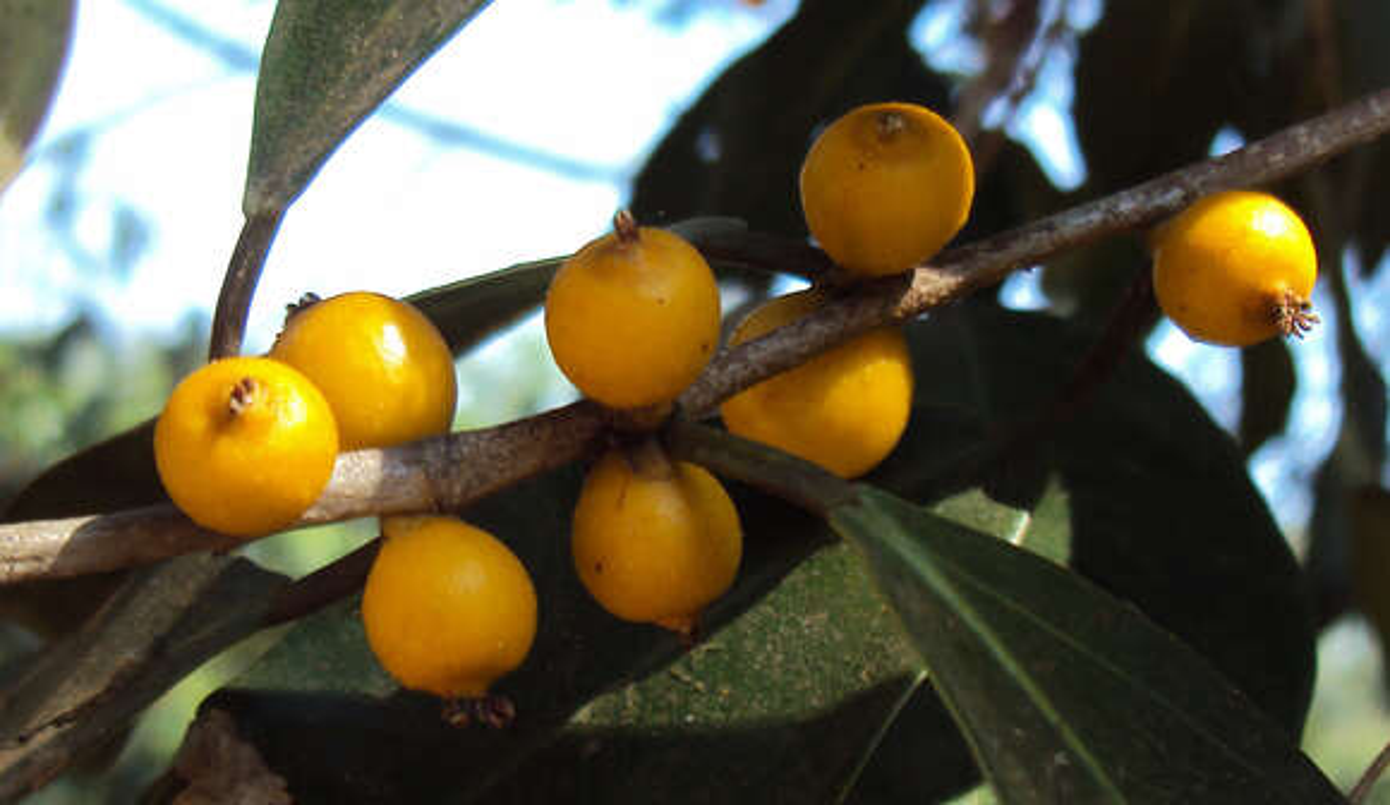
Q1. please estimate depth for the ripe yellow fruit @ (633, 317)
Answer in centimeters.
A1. About 9.9 centimeters.

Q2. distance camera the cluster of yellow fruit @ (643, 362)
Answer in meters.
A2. Estimated at 0.100 meters.

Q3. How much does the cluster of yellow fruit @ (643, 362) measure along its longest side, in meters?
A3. It measures roughly 0.058 meters.

